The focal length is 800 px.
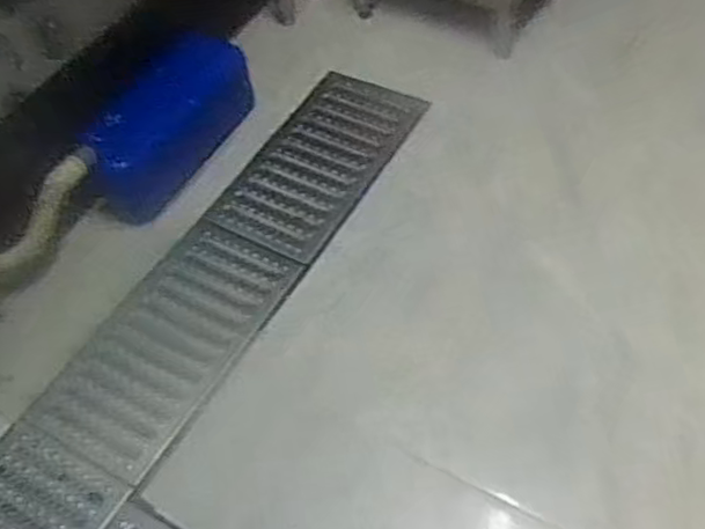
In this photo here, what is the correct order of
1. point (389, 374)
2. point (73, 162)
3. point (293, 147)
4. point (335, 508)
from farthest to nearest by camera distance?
point (293, 147), point (73, 162), point (389, 374), point (335, 508)

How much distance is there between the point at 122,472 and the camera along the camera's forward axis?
4.893ft

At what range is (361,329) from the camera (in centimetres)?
156.5

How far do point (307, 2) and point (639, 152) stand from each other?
0.919 meters

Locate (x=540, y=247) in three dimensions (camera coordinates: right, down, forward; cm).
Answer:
(38.3, -3.5, 161.9)

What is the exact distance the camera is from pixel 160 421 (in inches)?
61.45

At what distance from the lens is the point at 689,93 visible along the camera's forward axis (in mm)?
1704

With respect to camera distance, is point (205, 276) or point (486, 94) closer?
point (205, 276)

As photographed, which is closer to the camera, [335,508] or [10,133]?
[335,508]

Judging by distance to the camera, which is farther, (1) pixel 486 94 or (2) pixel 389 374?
(1) pixel 486 94

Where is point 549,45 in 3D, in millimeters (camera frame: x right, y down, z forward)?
(483, -537, 1940)

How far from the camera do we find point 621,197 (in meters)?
1.645

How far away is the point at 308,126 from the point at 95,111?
0.507 metres

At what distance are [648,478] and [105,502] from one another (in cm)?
95.5

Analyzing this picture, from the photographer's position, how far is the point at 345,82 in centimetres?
200.3

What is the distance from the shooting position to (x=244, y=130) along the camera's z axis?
1.909m

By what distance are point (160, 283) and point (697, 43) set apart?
132.7cm

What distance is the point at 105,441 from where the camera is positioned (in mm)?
1562

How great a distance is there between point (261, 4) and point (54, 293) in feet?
2.777

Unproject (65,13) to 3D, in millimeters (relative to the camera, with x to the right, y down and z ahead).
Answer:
(-571, -500, 1596)

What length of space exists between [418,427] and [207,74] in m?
0.978

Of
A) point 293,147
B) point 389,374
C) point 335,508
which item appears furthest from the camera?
point 293,147

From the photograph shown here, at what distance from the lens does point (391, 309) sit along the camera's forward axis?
5.195 ft
